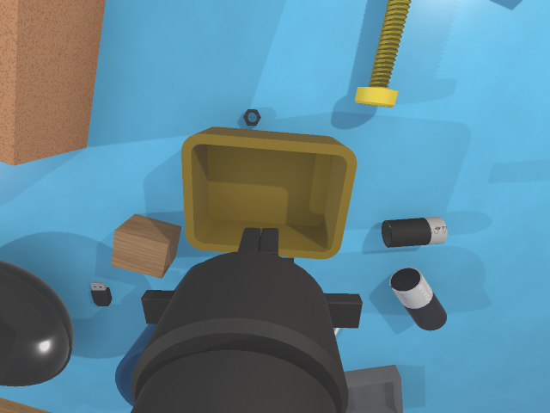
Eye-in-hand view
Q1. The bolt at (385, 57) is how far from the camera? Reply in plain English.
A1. Maybe 19 centimeters.

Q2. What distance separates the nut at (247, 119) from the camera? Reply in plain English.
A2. Close to 22 centimeters.

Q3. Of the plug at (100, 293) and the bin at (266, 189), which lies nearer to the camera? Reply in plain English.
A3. The bin is closest.

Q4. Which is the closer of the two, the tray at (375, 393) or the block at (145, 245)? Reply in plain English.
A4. The block is closer.

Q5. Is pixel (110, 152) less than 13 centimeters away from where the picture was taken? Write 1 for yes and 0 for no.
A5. 0

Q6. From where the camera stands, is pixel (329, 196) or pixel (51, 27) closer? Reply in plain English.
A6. Pixel (51, 27), I think.

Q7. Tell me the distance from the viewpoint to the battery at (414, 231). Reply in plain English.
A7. The camera is 24 centimeters from the battery at (414, 231).

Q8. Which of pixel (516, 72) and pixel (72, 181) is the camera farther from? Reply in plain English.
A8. The farther one is pixel (72, 181).

